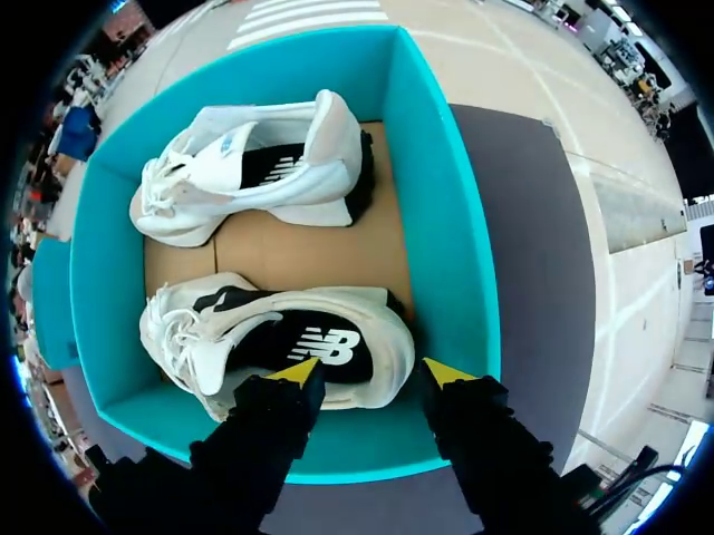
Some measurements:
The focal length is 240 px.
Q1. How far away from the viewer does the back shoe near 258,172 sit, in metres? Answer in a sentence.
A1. In camera coordinates, the back shoe near 258,172 has a depth of 0.182 m.

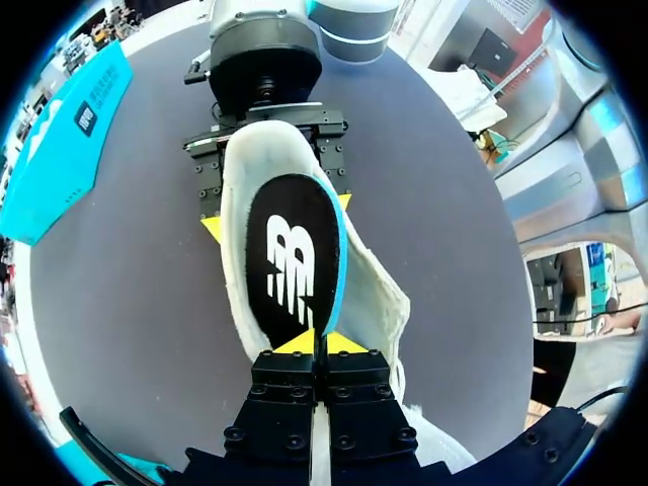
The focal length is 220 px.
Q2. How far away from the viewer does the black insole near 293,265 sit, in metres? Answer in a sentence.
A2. In camera coordinates, the black insole near 293,265 has a depth of 0.105 m.

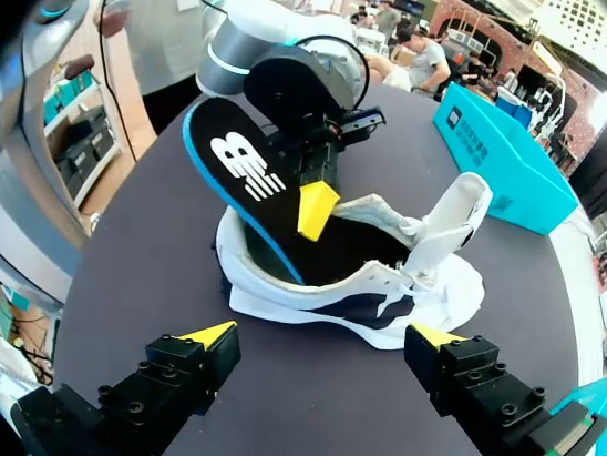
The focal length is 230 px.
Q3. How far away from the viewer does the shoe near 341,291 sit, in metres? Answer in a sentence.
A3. In camera coordinates, the shoe near 341,291 has a depth of 0.153 m.

